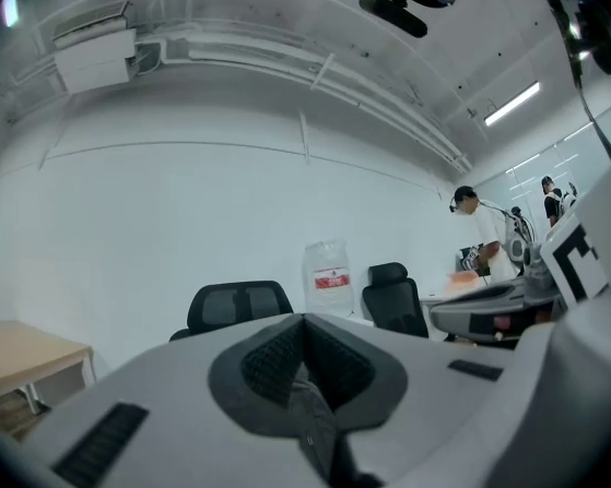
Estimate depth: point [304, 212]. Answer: 3.6 feet
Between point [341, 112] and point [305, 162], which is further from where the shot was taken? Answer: Point [341, 112]
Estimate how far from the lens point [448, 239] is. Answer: 6.3 feet
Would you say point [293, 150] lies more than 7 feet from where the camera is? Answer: No
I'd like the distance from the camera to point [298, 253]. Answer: 3.3 feet
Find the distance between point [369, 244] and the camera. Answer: 4.1 feet
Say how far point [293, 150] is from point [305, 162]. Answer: 0.5 feet
